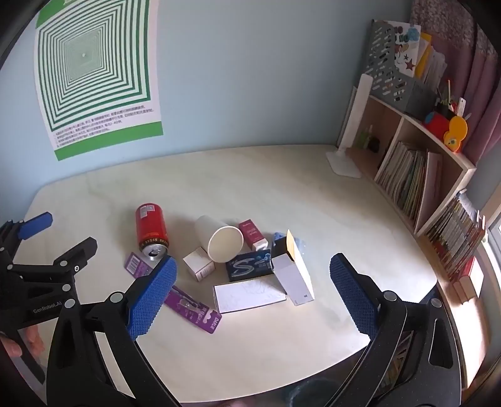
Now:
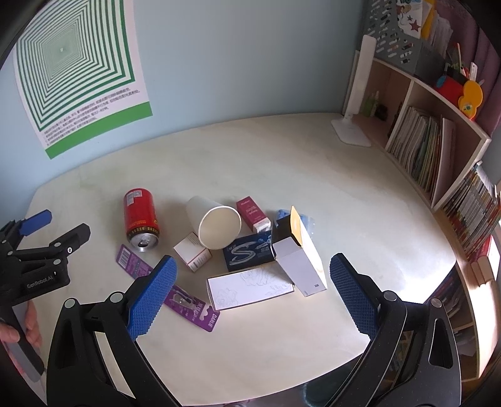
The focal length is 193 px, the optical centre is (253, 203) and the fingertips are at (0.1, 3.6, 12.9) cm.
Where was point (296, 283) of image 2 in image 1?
[288, 293]
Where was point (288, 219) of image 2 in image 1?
[284, 239]
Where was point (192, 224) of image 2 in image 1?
[200, 239]
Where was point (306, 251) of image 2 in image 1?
[298, 266]
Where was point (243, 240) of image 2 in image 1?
[243, 257]
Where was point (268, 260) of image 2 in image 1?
[265, 274]
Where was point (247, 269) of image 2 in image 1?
[248, 280]
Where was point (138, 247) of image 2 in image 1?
[148, 256]
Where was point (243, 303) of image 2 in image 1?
[243, 308]
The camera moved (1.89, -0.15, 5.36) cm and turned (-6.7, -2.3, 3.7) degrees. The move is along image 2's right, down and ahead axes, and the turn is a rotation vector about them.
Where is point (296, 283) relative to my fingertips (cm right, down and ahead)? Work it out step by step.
Match in image 1: (288, 293)
Lens distortion: too large to triangulate
Depth ≈ 23.2 cm
Right of the camera ≈ 5.6 cm
Down from the camera ≈ 10.4 cm
Offset = (right, down, depth) - fingertips = (5.6, 10.4, 23.2) - (0.1, 3.6, 12.9) = (5.5, 6.8, 10.3) cm
Would the fingertips close on that exact spot? no
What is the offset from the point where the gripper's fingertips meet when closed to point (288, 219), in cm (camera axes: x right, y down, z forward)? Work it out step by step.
Match in image 1: (284, 239)
Lens distortion: small
Corrected for the turn = (284, 239) rotated by (6.7, 2.3, -3.7) degrees = (293, 214)
Parallax in x = 293 - 288 = 5 px, too small to triangulate
Depth ≈ 22.2 cm
Right of the camera = (x - centre x) · depth / focal length = (288 - 253) · 22.2 / 193 = 4.0 cm
Down from the camera = (y - centre y) · depth / focal length = (219 - 203) · 22.2 / 193 = 1.8 cm
Offset = (right, down, depth) - fingertips = (4.0, 1.8, 22.2) - (0.1, 3.6, 12.9) = (3.9, -1.8, 9.3) cm
Would the fingertips close on that exact spot? no
